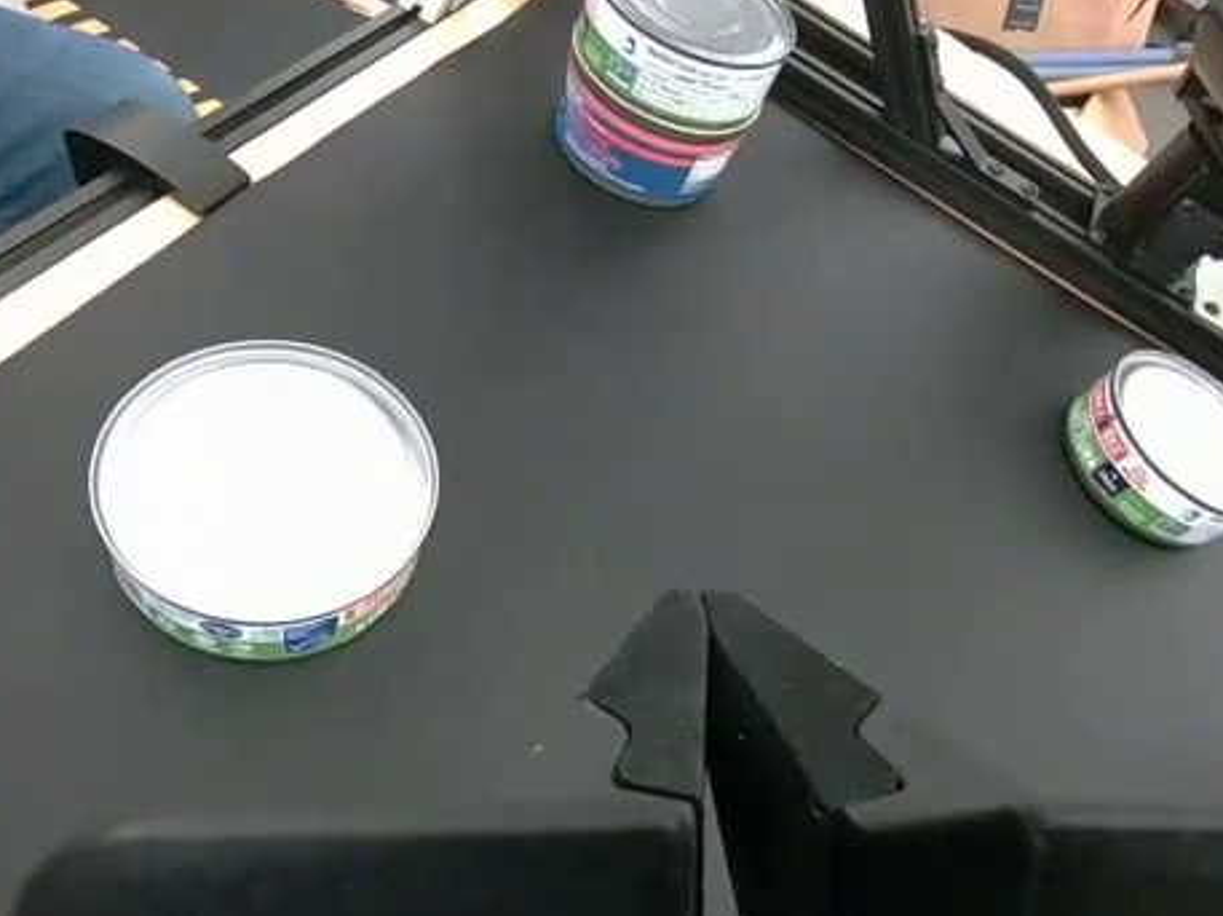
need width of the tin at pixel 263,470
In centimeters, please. 8.2 cm
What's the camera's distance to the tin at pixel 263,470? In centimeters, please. 22.6 cm
